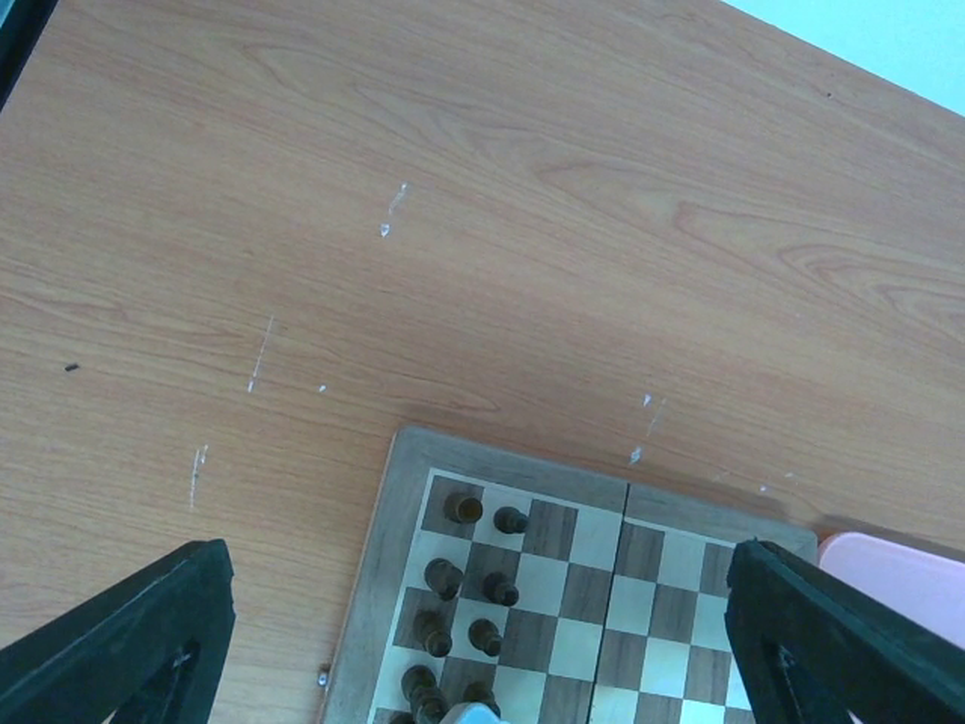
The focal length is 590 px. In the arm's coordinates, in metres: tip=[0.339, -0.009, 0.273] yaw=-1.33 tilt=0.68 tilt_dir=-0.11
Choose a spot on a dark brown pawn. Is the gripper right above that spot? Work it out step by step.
Dark brown pawn: pixel (463, 509)
Spot straight below the gripper: (362, 508)
Gap right in the image ≈ 0.051 m
Gap up in the image ≈ 0.002 m
Image right, in the arm's axes = (cos(yaw), sin(yaw)) = (cos(-1.33), sin(-1.33)) = (0.238, -0.971)
Image up, in the arm's axes = (-sin(yaw), cos(yaw)) = (0.971, 0.238)
Move = gap right · image right + gap up · image up = 0.051 · (0.238, -0.971) + 0.002 · (0.971, 0.238) = (0.014, -0.049) m
Target = tip + move = (0.339, -0.009) + (0.014, -0.049) = (0.353, -0.058) m
Length of the move = √(0.014² + (-0.049)²) = 0.051 m
Lined up (within 0.02 m)? 0.051 ≥ 0.02, so no
